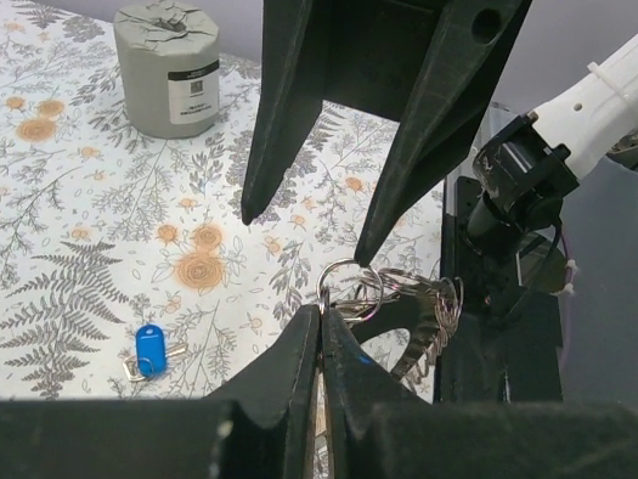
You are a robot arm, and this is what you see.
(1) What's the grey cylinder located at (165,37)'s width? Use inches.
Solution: 4 inches wide.
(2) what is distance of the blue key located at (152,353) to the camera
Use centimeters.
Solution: Looks like 39 centimeters.
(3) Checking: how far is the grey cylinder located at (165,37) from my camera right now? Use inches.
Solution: That's 19 inches.
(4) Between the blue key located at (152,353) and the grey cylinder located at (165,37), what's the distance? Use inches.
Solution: Roughly 13 inches.
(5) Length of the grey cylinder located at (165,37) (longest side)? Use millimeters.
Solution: Maybe 148 millimeters.
